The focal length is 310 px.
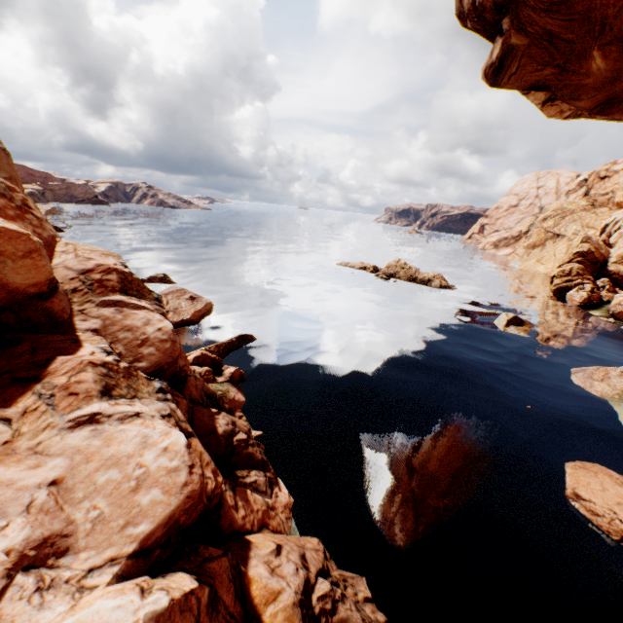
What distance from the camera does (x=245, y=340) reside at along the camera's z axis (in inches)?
776

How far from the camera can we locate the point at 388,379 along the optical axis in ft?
57.1

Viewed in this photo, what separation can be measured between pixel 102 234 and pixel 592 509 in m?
67.5

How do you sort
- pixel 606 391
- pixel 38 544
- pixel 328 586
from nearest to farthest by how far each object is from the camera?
pixel 38 544 < pixel 328 586 < pixel 606 391

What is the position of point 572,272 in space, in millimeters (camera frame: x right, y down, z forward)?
(32330, -4877, 38531)

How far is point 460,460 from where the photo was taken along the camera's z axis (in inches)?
475

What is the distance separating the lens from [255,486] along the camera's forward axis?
30.4 ft

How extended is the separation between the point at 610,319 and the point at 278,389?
3815cm

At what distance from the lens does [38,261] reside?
7.23 m

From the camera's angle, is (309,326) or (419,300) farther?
(419,300)

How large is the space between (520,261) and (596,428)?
67810 mm

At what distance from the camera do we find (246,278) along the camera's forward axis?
35.2 meters

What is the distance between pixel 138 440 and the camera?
5340 millimetres

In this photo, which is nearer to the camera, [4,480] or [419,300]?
[4,480]

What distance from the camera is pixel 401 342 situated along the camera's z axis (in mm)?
22453

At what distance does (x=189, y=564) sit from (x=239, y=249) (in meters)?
52.2

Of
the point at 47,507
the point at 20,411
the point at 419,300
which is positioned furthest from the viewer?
the point at 419,300

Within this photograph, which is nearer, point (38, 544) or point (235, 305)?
point (38, 544)

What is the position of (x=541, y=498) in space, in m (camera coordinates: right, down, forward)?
(7.93, 6.46, 10.73)

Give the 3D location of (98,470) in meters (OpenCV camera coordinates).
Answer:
(-3.37, 2.52, 4.94)

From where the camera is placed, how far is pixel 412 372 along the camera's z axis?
1842 cm

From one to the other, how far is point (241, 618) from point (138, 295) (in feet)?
27.6

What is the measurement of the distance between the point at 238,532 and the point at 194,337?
14354 millimetres
